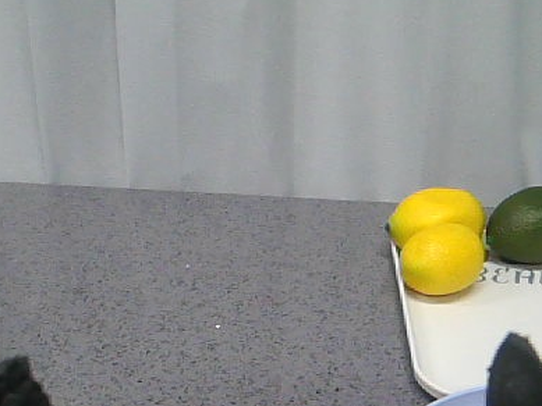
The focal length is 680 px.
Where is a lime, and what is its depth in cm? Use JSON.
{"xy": [538, 223], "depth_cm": 57.9}
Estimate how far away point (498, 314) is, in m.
0.532
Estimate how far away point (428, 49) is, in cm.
68.3
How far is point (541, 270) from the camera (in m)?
0.606
